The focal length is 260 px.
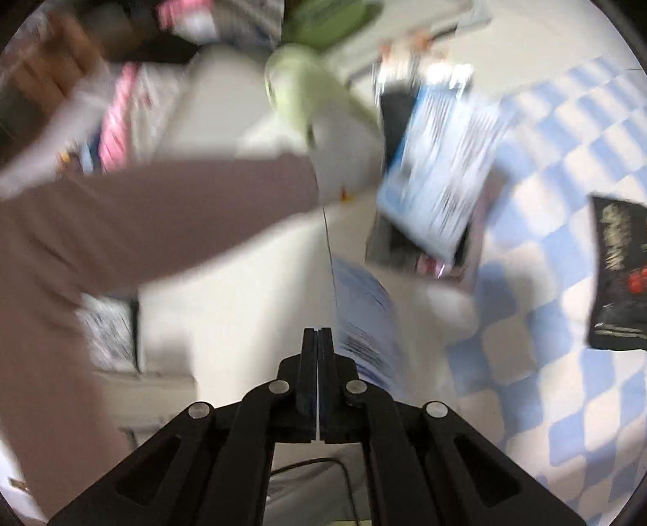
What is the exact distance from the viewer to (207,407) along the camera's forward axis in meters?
0.063

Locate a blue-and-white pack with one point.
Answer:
(443, 167)

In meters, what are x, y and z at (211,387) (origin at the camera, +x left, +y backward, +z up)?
(0.240, -0.468, -0.267)

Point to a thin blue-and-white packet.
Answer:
(364, 326)

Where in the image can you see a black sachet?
[623, 275]

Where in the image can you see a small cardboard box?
(389, 246)

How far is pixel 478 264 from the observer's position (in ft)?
0.710

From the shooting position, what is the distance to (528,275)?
7.18 inches

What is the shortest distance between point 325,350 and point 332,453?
0.836 feet

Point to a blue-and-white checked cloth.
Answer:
(552, 158)

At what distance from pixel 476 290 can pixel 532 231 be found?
8.4cm

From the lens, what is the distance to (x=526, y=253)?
0.613 ft

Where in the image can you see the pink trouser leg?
[135, 225]

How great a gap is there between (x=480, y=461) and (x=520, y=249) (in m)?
0.218

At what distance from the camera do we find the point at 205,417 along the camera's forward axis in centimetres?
6.0

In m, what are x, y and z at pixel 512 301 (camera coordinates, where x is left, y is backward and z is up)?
(-0.174, -0.188, -0.034)

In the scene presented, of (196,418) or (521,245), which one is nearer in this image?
(196,418)

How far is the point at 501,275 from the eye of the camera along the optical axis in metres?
0.201

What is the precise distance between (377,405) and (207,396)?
0.557 meters

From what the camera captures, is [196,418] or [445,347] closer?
[196,418]

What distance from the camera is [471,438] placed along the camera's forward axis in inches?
1.95

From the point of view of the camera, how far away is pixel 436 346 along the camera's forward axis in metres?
0.226

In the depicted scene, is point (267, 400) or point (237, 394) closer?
point (267, 400)
